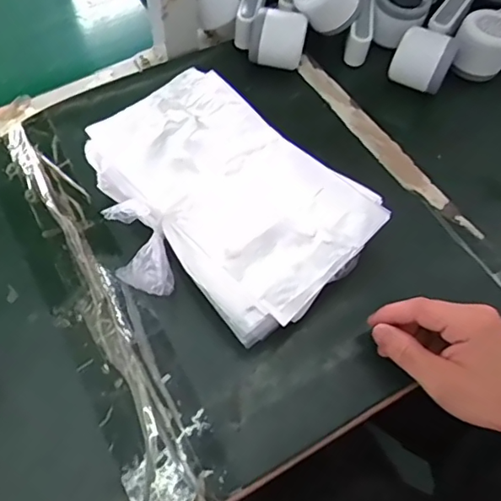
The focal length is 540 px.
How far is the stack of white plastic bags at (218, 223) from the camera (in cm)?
47.4
